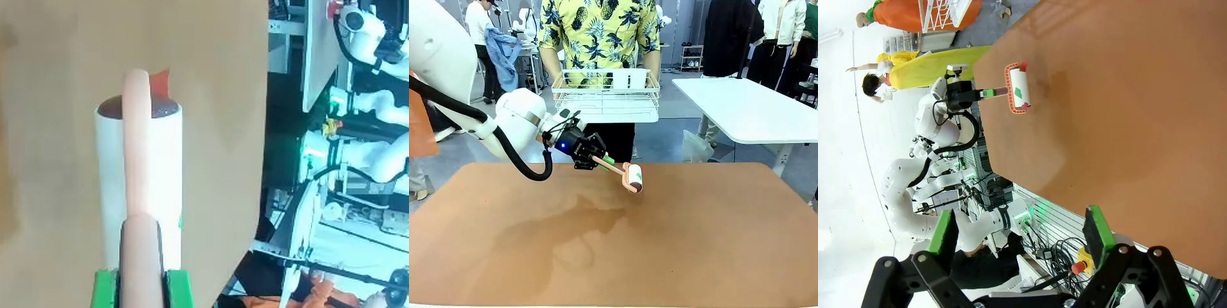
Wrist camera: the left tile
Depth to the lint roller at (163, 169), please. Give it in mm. Roughly 188 mm.
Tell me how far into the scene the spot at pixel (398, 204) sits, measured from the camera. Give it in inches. Looks like 176.2 in.
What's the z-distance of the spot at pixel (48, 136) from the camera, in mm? Approximately 250 mm.
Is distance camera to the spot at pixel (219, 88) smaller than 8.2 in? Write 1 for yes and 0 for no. 0
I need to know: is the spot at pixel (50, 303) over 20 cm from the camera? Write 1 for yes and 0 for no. 1
